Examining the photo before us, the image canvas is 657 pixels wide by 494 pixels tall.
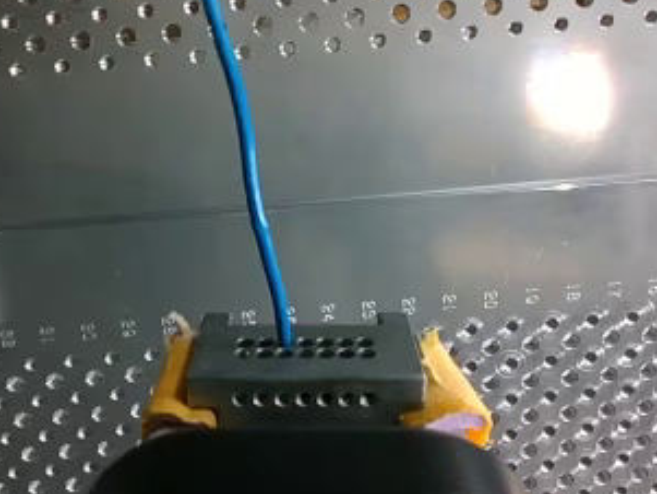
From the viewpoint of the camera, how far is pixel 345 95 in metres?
0.30

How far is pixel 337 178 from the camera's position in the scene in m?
0.31

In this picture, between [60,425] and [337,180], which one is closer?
[337,180]

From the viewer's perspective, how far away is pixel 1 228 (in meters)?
0.30

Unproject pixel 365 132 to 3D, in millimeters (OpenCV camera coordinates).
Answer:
(17, -53, 304)

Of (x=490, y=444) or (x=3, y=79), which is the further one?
(x=490, y=444)

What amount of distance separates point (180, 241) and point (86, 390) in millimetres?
93

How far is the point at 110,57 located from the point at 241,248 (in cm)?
10.3

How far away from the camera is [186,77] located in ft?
0.96

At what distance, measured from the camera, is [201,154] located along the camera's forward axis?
302mm

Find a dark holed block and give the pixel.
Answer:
(304, 370)

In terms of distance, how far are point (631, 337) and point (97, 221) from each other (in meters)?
0.27

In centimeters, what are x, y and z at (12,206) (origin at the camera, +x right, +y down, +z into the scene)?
(-14.9, -1.9, 30.3)

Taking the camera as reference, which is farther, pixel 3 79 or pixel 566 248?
pixel 566 248

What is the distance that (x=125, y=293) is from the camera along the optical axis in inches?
12.47

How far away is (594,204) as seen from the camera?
32.0 cm

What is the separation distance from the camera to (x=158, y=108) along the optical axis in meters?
0.30
